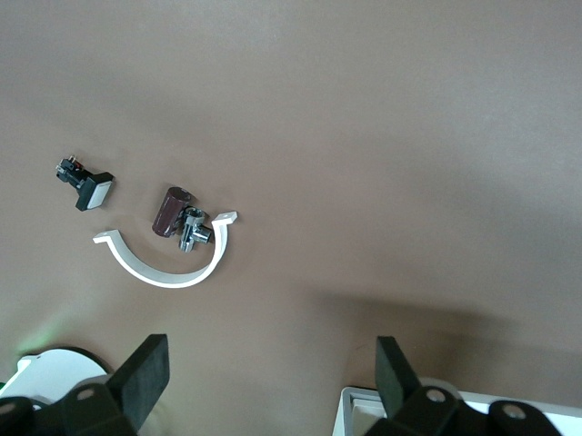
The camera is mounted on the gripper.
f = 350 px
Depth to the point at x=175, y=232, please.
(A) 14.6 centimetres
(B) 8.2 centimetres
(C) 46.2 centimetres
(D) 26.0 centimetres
(C)
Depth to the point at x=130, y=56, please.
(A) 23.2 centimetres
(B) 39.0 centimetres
(B)
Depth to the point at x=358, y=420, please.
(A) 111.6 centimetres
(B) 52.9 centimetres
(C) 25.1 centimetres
(B)
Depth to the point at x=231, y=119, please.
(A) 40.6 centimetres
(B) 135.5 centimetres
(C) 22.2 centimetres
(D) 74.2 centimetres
(A)
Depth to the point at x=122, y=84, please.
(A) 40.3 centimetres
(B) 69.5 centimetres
(A)
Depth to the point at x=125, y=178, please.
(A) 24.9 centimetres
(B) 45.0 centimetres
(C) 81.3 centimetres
(B)
